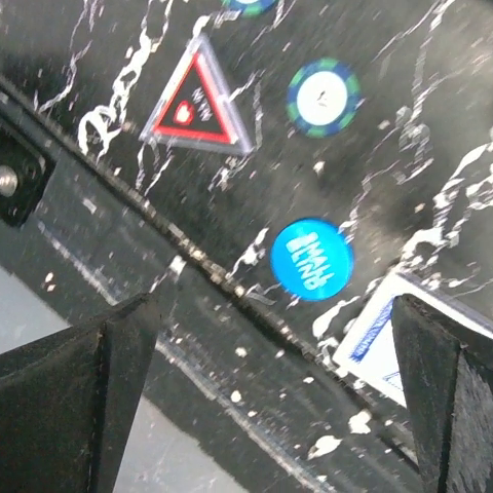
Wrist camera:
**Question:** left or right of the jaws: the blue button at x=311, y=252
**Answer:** Right

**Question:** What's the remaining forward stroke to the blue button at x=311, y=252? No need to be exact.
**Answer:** 9 cm

